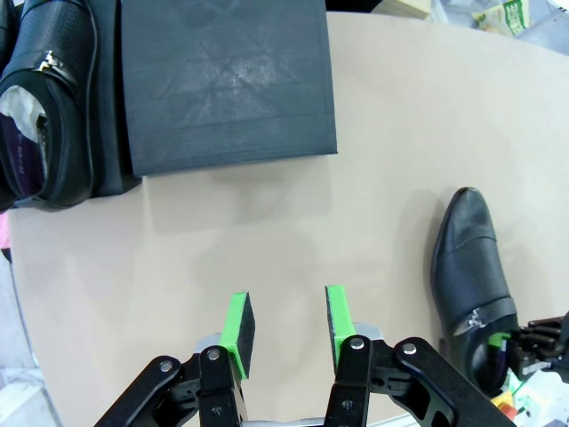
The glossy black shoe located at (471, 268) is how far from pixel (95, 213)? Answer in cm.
48.0

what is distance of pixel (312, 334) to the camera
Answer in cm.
39.2

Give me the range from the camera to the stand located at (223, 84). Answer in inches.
11.6

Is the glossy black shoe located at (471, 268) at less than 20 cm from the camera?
No

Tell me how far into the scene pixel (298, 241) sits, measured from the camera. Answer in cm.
38.8

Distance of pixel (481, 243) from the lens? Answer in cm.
36.9

